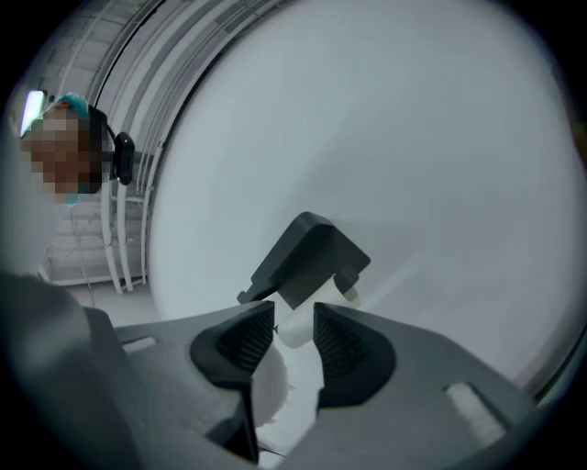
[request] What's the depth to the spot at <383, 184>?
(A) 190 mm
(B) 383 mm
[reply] (A) 190 mm
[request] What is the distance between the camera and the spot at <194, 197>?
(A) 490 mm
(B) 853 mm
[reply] (A) 490 mm
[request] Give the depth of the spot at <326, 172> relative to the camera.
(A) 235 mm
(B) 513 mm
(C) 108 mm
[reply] (A) 235 mm
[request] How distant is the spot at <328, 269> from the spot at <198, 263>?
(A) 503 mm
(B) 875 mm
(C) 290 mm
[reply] (A) 503 mm
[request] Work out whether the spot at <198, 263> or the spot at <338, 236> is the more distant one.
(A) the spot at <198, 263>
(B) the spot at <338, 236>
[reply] (A) the spot at <198, 263>
